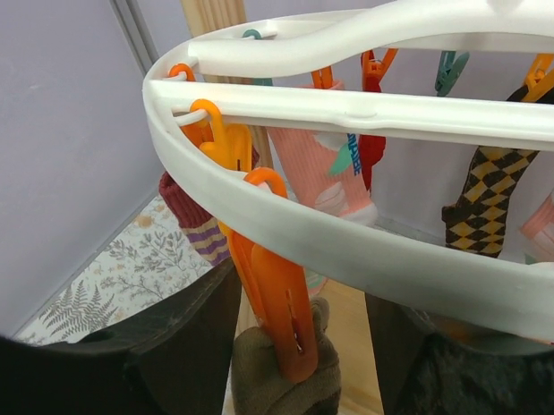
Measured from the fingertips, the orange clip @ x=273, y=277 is 0.7 inches away.
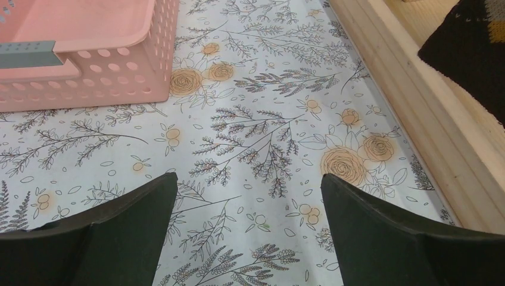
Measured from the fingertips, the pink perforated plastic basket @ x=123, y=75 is 5.9 inches away.
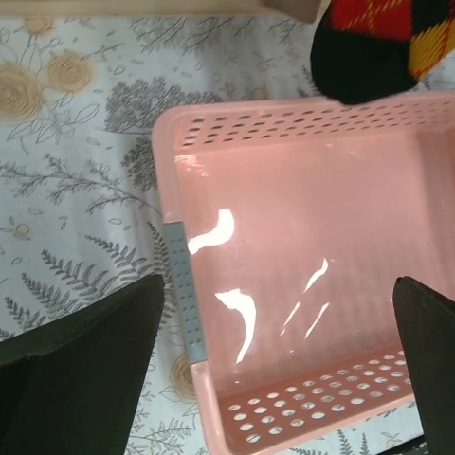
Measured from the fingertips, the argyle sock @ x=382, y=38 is 4.8 inches away.
